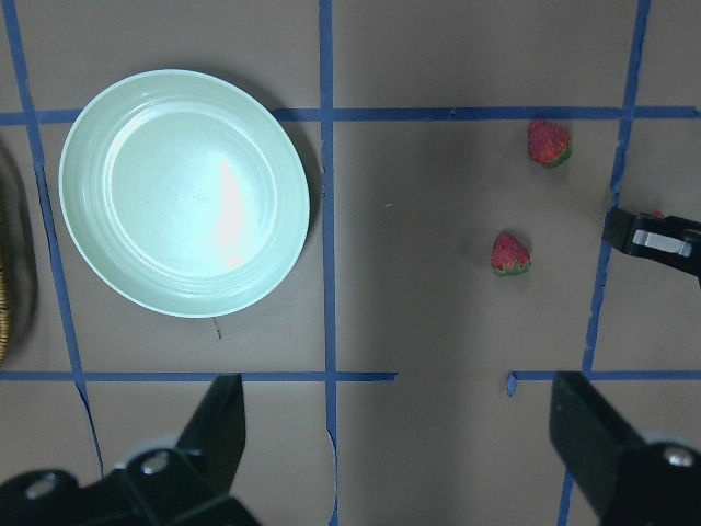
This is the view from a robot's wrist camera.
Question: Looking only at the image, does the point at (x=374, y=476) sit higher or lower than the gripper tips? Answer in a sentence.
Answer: In the image, the point at (x=374, y=476) appears lower than the gripper tips.

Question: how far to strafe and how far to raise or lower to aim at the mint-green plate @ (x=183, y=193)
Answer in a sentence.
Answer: In the plane at right angles to the fingers, the tool must move to align with the mint-green plate by 162 mm to the left and 39 mm up.

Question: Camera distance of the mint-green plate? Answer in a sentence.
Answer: The range from the camera to the mint-green plate is 421 mm.

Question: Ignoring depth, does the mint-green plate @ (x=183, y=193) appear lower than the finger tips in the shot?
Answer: No.

